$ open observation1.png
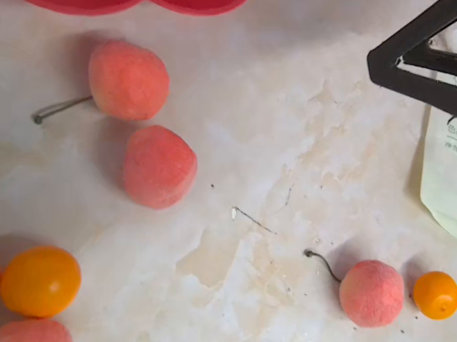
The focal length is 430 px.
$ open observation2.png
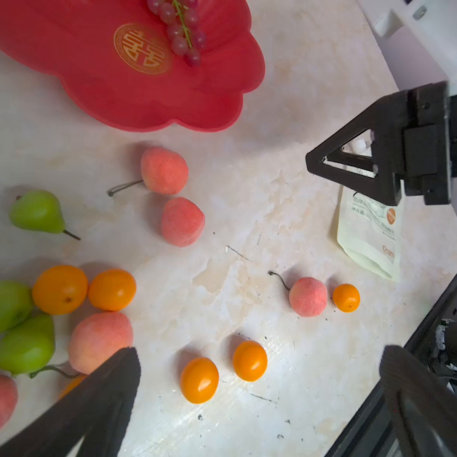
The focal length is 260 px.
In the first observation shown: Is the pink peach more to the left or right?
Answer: Right.
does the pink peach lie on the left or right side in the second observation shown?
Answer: Right.
